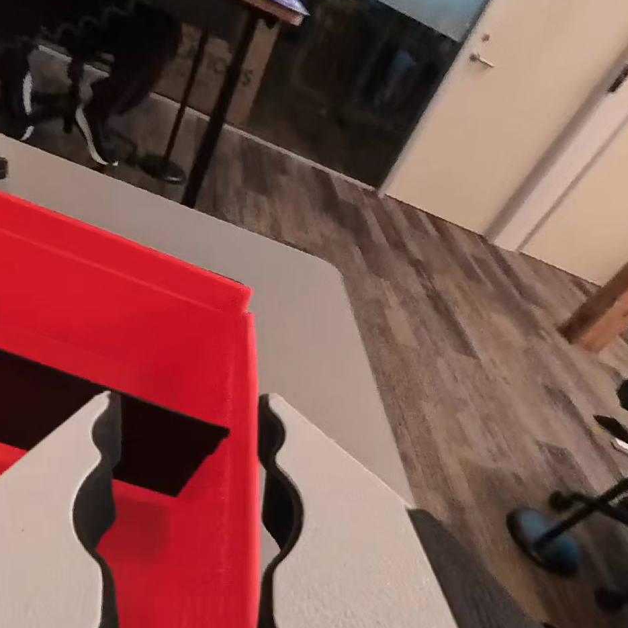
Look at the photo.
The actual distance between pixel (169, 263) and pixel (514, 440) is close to 7 feet.
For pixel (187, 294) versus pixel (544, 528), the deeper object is pixel (544, 528).
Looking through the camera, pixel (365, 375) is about 2 feet away.
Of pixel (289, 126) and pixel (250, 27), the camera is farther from pixel (289, 126).
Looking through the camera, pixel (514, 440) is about 8 feet away.
